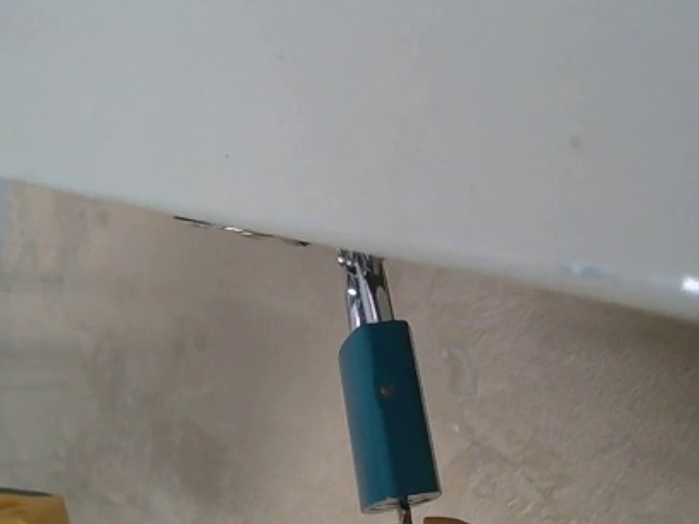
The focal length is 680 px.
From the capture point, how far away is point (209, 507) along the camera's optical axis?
0.252 meters

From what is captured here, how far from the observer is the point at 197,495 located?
261 millimetres

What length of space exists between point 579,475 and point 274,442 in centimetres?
11.7

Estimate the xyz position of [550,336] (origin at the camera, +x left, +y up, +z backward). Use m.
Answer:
(-0.042, -0.015, -0.135)

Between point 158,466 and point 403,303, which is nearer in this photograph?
point 403,303

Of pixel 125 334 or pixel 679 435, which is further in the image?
pixel 125 334

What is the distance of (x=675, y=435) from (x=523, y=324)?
40 mm

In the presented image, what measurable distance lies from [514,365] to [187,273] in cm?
17.6

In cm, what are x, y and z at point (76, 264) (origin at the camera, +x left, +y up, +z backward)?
(16.0, -0.2, -41.4)

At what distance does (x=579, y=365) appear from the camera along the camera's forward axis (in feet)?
0.424

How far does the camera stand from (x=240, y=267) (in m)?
0.248

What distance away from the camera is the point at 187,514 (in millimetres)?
268

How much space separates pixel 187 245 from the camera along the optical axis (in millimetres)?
287

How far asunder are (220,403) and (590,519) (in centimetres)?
16.0

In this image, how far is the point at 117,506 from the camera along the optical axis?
33.0 cm

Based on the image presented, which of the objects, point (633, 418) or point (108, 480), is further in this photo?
point (108, 480)

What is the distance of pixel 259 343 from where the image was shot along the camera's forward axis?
233 millimetres
